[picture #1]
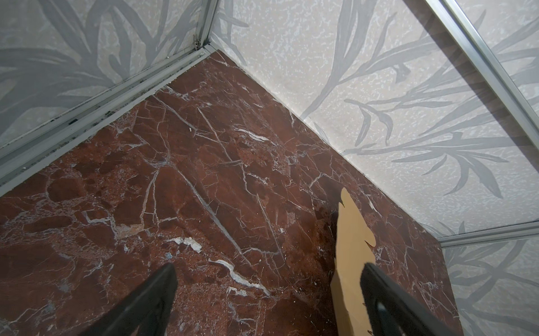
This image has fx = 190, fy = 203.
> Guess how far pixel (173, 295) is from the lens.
approx. 9.5 centimetres
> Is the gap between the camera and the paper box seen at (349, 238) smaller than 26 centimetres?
no
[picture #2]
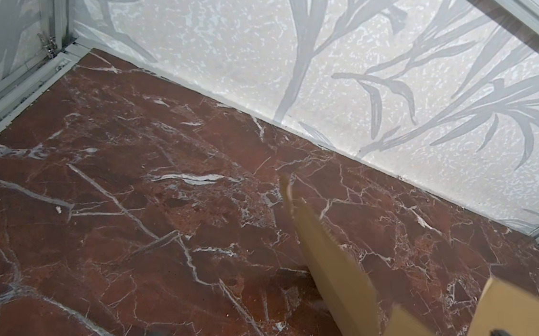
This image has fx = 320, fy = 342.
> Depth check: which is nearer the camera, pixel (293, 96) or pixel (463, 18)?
pixel (463, 18)
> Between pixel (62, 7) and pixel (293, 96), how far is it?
approx. 39.0 centimetres
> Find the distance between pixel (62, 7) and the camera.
approx. 57.1 centimetres
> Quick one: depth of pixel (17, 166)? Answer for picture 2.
approx. 42.4 centimetres
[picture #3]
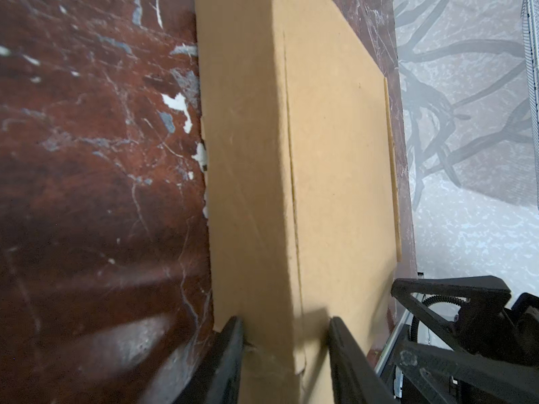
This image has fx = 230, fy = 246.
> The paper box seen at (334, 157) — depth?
approx. 11.2 centimetres
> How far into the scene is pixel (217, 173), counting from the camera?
approx. 10.6 centimetres
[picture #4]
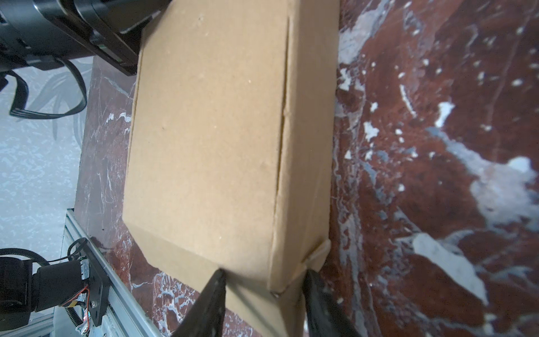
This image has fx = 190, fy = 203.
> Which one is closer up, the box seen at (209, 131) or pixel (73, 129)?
the box seen at (209, 131)
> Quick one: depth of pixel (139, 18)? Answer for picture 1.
approx. 36.0 centimetres
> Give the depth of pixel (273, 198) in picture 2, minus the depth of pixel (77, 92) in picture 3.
44.9 centimetres
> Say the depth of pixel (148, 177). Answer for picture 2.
approx. 47.6 centimetres
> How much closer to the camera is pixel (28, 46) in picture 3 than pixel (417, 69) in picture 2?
50.4 centimetres
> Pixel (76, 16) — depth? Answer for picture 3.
approx. 8.4 centimetres
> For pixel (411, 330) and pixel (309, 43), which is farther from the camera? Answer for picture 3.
pixel (411, 330)
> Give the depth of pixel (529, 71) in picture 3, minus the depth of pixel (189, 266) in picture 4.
22.3 centimetres
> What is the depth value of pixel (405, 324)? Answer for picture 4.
approx. 8.4 centimetres
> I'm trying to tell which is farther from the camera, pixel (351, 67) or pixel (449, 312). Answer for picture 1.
pixel (449, 312)
